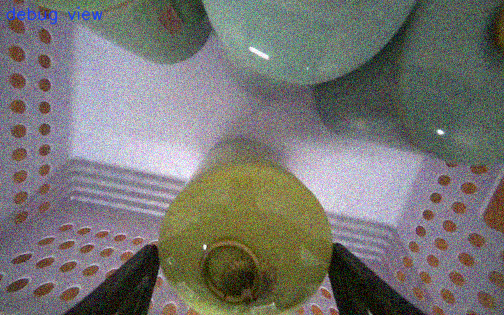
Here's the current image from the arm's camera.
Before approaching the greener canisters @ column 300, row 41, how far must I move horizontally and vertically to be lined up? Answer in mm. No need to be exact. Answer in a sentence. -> The planar move that aligns the end effector with the greener canisters @ column 300, row 41 is 18 millimetres right and 93 millimetres up.
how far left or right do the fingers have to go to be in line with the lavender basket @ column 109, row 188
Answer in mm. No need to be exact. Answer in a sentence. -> For the fingers to line up with the lavender basket @ column 109, row 188, the hand should shift 123 millimetres left.
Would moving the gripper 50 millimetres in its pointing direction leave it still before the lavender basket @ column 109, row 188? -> yes
